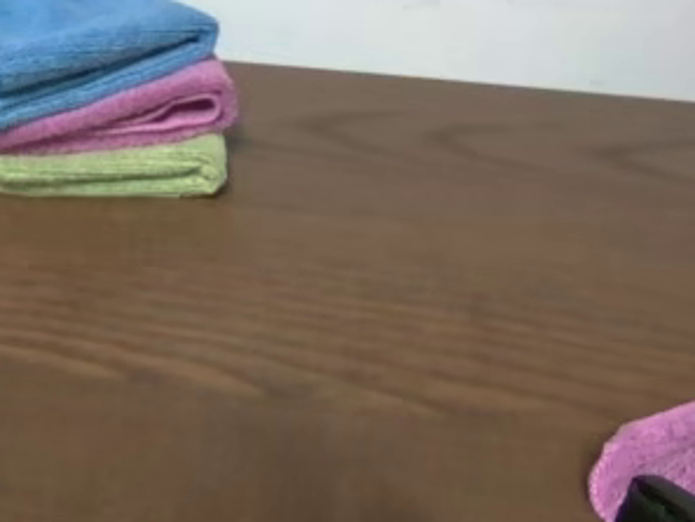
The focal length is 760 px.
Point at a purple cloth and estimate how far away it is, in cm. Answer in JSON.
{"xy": [176, 108], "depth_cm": 45.1}
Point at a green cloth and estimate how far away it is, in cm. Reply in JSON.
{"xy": [176, 169], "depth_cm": 43.2}
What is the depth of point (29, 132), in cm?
41.2
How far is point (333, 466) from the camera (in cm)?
29.0
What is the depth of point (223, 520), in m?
0.269
